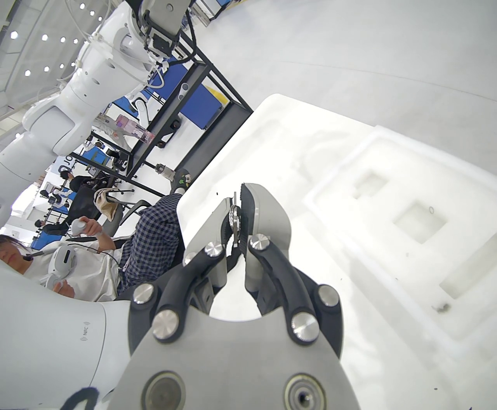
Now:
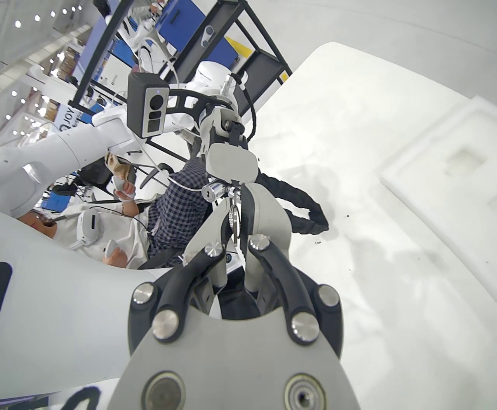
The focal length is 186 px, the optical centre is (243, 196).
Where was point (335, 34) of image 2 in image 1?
[302, 84]
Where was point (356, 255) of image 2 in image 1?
hidden
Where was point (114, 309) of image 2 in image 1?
[55, 333]
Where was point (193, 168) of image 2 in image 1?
[165, 203]
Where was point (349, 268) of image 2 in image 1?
hidden
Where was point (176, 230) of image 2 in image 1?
[145, 264]
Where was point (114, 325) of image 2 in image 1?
[53, 347]
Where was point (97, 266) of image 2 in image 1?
[47, 293]
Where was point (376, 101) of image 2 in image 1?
[306, 139]
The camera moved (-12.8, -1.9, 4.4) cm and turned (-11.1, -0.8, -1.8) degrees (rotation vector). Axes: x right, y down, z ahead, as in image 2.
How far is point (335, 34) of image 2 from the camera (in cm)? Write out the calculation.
Match in image 1: (302, 84)
Lens distortion: too large to triangulate
Depth ≈ 126.8 cm
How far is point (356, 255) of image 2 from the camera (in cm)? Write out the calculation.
Match in image 1: hidden, so can't triangulate
Depth ≈ 35.7 cm
